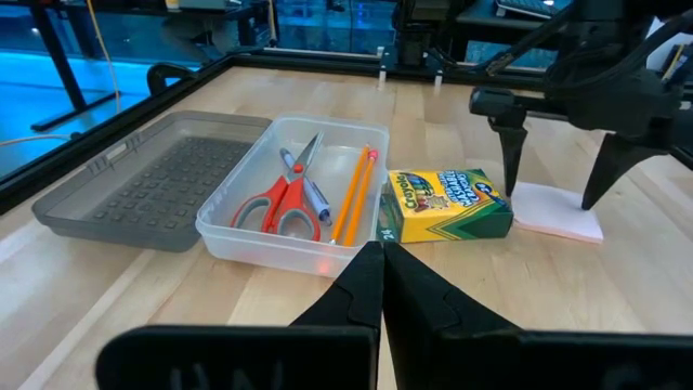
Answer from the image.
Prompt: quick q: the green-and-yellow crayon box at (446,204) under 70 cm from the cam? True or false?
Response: True.

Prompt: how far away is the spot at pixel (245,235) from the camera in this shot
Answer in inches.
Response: 9.9

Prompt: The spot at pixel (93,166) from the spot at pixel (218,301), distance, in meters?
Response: 0.215

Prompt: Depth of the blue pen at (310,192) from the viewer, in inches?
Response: 12.9

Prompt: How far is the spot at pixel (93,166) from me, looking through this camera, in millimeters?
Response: 342

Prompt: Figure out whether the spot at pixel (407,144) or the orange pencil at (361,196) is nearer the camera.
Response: orange pencil at (361,196)

